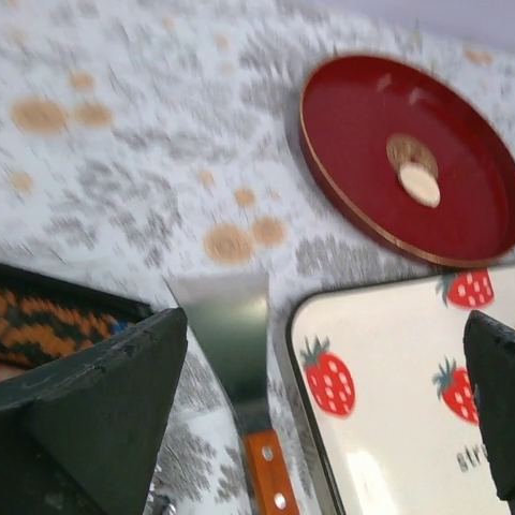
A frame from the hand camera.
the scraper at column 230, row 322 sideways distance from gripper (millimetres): left by 72
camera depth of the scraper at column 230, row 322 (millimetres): 351
